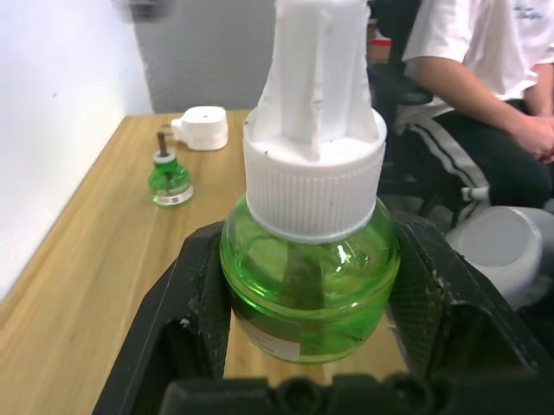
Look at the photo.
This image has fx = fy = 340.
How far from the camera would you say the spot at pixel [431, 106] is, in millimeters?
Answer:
944
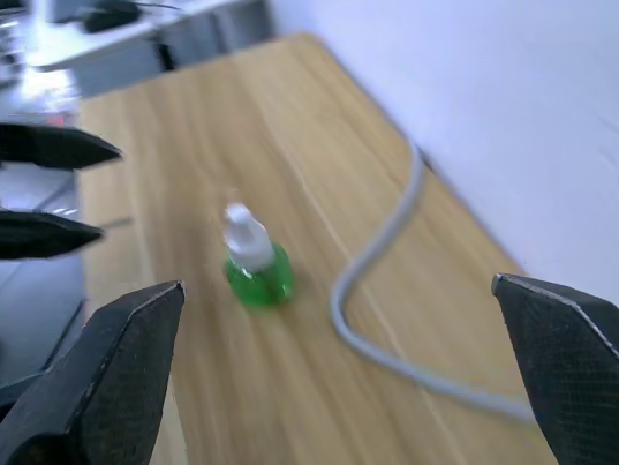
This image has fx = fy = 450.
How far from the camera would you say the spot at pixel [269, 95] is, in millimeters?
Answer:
472
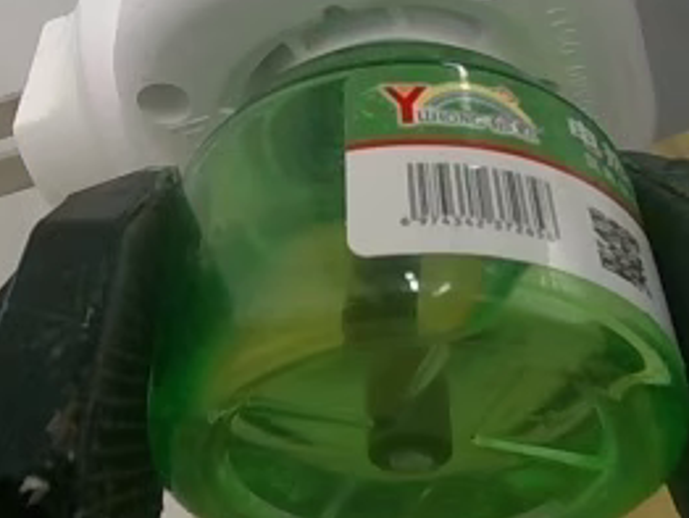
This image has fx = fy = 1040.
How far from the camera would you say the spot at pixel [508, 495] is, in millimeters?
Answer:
89
